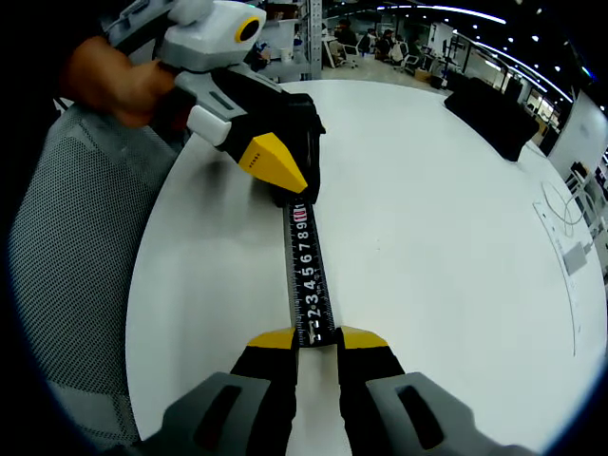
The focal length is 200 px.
(1) how far the point at (452, 290) from the blade at (305, 276)
Roughly is fine.
Solution: 122 mm
(2) Roughly how far is the point at (200, 96) from the point at (477, 221) in the actual scene? Roughly is fine.
Solution: 281 mm
(3) Is the blade at (305, 276) nearer than 300 mm to the camera or not? Write 1 for yes and 0 for no.
Solution: 1
(4) What's the distance from my viewpoint to the point at (226, 198)? Roughly is fine.
Solution: 190 mm
(5) the point at (452, 290) or the point at (200, 96) nearer to camera
Solution: The point at (200, 96)
(6) Which is nearer to the camera, would you say: the point at (477, 221) or the point at (142, 186)?
Solution: The point at (477, 221)
(7) Compare the depth of the point at (294, 245) and the point at (436, 83); which is closer to the camera?
Solution: The point at (294, 245)
(8) Using depth, how far is the point at (294, 245) from the point at (436, 83)? Roughly is fine.
Solution: 4759 mm
